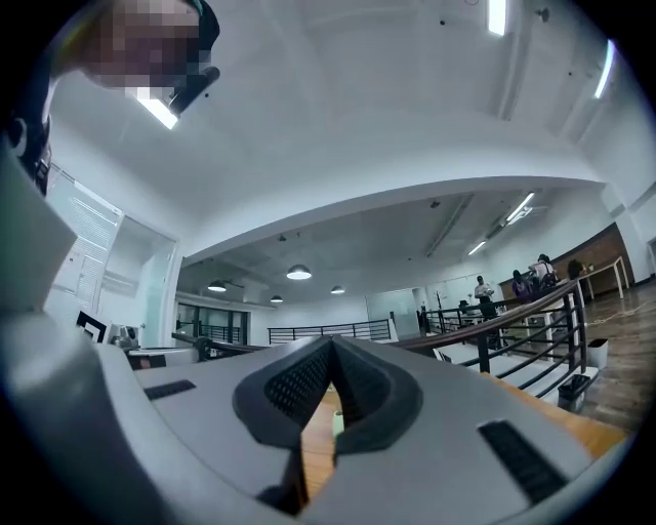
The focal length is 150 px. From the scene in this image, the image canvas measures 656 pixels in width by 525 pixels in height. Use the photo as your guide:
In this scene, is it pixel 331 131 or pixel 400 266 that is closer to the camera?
pixel 331 131

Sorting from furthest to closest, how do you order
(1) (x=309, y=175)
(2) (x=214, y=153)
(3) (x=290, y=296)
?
(3) (x=290, y=296), (2) (x=214, y=153), (1) (x=309, y=175)

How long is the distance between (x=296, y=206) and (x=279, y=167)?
0.878 metres

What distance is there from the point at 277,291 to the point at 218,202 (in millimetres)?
4407

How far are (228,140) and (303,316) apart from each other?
6.084 metres

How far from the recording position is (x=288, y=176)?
5.434 feet

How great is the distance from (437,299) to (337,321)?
3890mm

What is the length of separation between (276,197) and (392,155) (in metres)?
1.283

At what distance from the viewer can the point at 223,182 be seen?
2184mm

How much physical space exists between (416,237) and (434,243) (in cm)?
82.8

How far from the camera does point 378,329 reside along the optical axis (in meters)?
5.661

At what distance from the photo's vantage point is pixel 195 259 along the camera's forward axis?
190.2 centimetres

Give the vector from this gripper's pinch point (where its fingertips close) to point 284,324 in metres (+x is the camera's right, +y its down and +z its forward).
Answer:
(-1.924, 2.681, 6.129)

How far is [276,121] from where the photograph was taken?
167.8cm

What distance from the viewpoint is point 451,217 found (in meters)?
3.354

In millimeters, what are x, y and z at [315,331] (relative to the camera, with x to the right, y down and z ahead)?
(-577, 2870, 5933)

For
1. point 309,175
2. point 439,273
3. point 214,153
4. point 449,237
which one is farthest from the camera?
point 439,273

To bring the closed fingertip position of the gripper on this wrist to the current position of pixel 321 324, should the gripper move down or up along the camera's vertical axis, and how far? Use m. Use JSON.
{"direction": "down", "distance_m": 2.513}

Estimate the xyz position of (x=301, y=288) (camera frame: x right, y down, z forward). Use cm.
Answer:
(-109.8, 110.7, 604.9)

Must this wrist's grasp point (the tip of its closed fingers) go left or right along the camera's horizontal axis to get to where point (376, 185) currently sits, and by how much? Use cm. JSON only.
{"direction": "right", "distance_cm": 41.0}

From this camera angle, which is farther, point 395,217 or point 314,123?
point 395,217

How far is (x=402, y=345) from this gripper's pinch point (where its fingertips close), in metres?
1.000

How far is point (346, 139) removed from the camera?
1.599 meters

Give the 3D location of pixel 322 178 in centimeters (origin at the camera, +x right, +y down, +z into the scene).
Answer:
(-7.1, -82.7, 145.4)

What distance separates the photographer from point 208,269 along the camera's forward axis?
394.0 centimetres

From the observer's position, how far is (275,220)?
4.687 feet

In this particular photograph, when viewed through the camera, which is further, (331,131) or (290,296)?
(290,296)
